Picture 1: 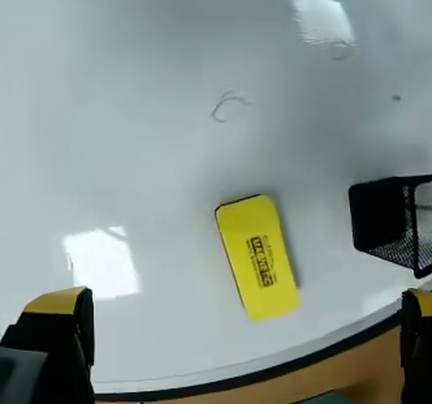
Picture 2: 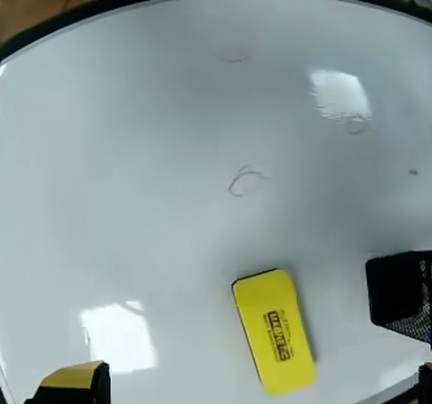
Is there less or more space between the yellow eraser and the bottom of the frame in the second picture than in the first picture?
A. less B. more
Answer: A.
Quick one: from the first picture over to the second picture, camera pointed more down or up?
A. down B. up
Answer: B.
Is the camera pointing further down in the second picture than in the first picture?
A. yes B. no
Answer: B.
